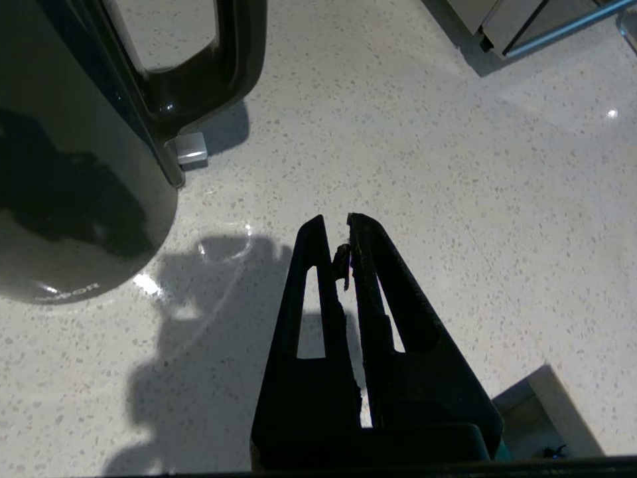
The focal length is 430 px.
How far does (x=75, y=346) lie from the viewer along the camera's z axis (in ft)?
0.773

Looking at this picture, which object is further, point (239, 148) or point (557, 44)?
point (557, 44)

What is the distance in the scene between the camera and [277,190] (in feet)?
0.915

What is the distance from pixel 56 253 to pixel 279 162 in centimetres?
14.7

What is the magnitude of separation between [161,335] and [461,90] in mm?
276

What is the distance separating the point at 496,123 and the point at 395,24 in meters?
0.111

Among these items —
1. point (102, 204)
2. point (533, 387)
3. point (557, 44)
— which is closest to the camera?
point (102, 204)

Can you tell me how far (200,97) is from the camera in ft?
0.615

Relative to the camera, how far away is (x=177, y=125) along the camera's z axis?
0.193 m

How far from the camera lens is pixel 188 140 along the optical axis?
0.826 ft

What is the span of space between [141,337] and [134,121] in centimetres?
12.8

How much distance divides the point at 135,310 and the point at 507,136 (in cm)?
28.7

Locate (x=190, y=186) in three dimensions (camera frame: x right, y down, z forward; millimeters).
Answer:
(-81, -34, 270)

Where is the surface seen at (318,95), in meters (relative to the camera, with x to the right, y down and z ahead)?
(0.000, -0.102, 0.304)

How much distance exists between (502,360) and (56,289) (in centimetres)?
26.5

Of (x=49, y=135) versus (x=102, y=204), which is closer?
(x=49, y=135)

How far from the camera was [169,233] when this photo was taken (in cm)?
25.9

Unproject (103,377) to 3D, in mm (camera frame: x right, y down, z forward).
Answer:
(-119, 77, 234)

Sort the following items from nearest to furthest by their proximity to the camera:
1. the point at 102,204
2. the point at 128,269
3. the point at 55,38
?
the point at 55,38 < the point at 102,204 < the point at 128,269

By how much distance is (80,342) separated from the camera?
0.776ft

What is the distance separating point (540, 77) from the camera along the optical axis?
0.343m

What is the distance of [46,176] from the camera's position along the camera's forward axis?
0.139 metres

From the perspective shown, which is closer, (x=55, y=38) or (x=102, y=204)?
(x=55, y=38)
